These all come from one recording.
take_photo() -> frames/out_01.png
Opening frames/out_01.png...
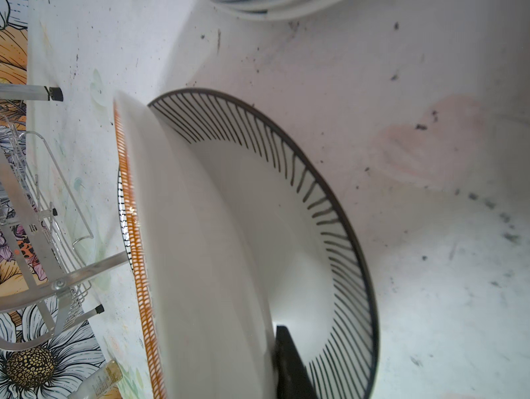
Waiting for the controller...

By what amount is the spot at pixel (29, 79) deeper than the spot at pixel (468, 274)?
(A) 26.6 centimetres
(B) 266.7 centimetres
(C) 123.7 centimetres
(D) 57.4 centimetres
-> (A) 26.6 centimetres
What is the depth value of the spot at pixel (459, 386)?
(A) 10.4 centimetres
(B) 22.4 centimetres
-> (A) 10.4 centimetres
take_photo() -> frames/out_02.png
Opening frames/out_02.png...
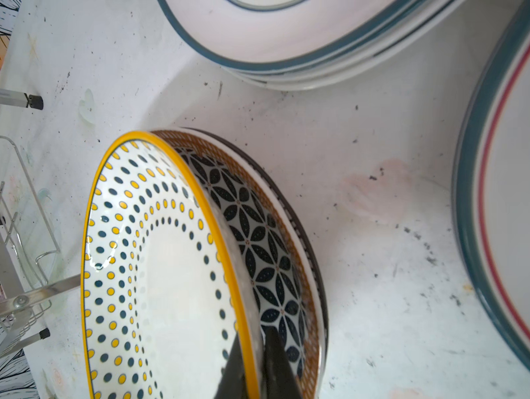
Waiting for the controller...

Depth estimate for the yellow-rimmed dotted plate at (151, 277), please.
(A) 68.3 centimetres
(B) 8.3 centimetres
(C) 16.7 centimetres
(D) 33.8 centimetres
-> (C) 16.7 centimetres
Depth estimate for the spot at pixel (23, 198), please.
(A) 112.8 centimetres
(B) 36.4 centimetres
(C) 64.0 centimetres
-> (B) 36.4 centimetres
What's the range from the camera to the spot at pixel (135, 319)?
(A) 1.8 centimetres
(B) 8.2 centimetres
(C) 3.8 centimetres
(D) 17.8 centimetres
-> (D) 17.8 centimetres
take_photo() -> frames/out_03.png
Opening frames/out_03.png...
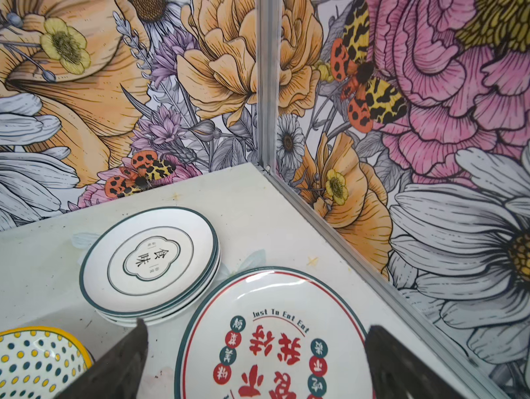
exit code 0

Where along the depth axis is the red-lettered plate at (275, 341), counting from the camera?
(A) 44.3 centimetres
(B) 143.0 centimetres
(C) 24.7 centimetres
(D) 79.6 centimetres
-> (C) 24.7 centimetres
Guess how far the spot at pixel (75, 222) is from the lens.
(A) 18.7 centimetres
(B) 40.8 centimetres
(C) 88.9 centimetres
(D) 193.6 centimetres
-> (B) 40.8 centimetres
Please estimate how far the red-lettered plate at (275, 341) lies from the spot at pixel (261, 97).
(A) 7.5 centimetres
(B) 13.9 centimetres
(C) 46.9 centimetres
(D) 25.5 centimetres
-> (C) 46.9 centimetres
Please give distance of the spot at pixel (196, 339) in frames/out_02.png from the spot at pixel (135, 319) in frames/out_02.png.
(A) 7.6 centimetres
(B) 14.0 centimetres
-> (A) 7.6 centimetres
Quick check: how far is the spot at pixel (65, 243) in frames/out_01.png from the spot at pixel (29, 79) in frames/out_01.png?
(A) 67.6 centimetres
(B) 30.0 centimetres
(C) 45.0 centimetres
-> (B) 30.0 centimetres
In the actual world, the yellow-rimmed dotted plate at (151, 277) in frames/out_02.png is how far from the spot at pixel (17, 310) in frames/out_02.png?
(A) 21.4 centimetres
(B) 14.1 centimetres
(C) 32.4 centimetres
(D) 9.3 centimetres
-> (B) 14.1 centimetres
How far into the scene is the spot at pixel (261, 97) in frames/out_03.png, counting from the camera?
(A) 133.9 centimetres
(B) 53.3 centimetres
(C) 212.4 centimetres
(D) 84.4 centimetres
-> (B) 53.3 centimetres
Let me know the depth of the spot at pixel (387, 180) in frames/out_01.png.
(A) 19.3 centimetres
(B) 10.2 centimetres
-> (B) 10.2 centimetres
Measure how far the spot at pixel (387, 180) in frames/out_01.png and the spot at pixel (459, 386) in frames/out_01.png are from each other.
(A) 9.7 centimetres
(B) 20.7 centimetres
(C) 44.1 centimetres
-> (A) 9.7 centimetres
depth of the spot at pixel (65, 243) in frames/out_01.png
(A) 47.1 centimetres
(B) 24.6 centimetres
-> (A) 47.1 centimetres
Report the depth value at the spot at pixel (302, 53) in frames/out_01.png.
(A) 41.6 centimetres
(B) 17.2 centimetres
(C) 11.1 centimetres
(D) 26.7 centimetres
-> (C) 11.1 centimetres
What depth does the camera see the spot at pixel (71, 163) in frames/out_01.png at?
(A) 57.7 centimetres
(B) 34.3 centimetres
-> (B) 34.3 centimetres
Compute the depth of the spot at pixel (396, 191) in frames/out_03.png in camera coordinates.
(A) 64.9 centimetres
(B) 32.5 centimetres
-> (B) 32.5 centimetres
